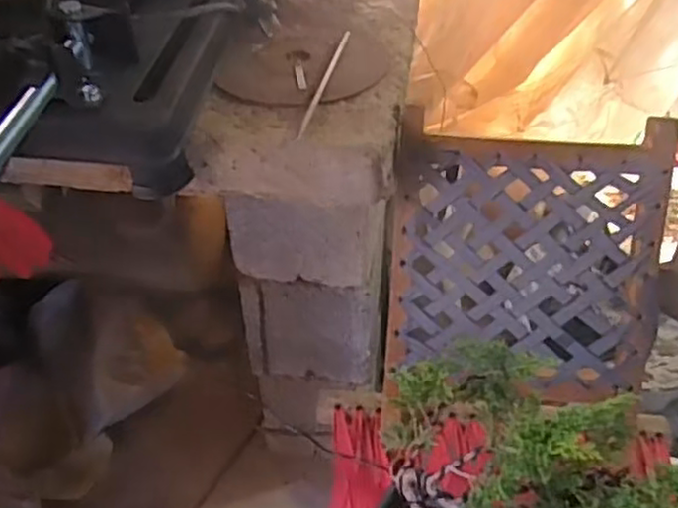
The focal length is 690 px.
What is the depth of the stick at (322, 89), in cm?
70.2
